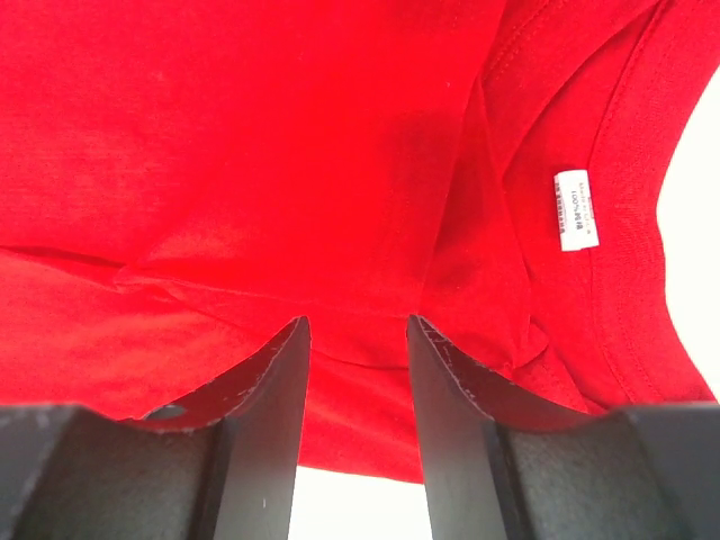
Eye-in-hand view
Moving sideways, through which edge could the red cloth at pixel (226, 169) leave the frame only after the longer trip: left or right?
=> Right.
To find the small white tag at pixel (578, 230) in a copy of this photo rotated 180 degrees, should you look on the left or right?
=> Left.
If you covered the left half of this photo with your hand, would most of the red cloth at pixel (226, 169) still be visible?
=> No.
